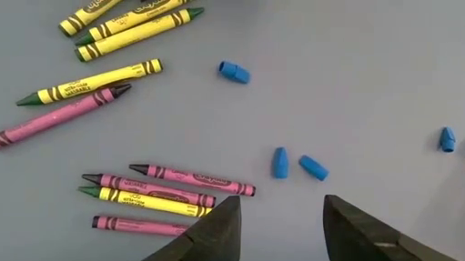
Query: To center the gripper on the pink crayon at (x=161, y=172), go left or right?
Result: left
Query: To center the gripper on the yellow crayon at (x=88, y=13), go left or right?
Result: left
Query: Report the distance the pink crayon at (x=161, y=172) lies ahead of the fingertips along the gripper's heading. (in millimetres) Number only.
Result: 99
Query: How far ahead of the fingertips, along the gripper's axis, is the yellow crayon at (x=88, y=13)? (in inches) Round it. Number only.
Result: 5
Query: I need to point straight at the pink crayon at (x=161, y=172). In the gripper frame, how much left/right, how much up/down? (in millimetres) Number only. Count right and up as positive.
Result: (-79, -27)
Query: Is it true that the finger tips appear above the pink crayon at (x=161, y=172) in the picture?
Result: no
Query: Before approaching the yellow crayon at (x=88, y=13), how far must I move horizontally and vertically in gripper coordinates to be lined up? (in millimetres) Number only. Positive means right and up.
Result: (-123, 78)
